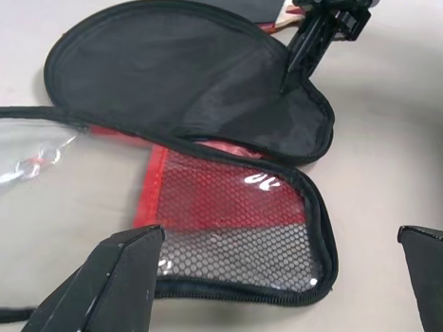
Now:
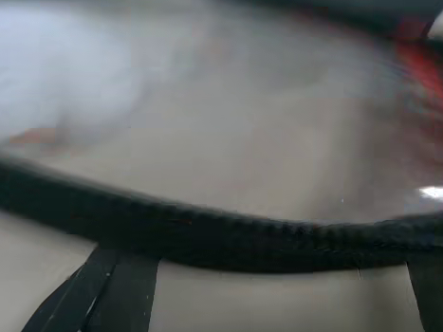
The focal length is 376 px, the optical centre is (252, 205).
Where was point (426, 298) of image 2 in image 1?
on the gripper
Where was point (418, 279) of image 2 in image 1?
on the gripper
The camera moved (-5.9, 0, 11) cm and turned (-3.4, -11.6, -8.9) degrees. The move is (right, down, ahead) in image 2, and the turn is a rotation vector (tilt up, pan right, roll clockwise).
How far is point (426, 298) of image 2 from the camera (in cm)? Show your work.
In image 1: it moves with the camera, so can't triangulate
Estimated depth ≈ 8.5 cm
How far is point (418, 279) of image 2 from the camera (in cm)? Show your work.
In image 1: it moves with the camera, so can't triangulate
Estimated depth ≈ 8.8 cm
